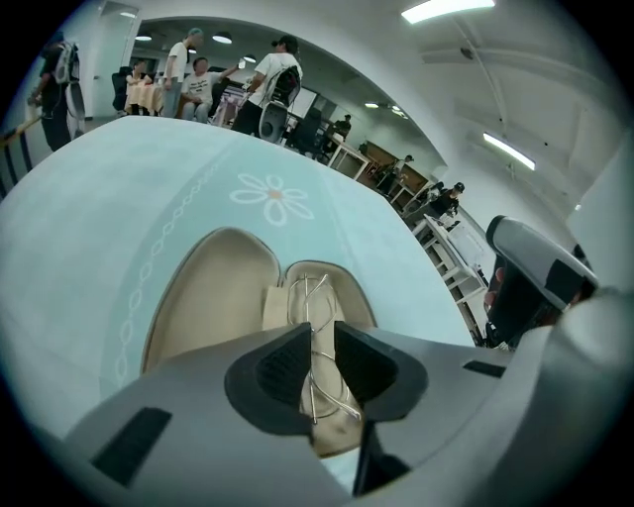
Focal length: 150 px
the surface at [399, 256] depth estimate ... 36.1 cm
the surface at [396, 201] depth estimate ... 489.8 cm
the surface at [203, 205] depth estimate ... 16.6 cm
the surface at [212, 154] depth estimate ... 24.7 cm
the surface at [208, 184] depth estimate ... 19.3 cm
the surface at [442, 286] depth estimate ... 40.5 cm
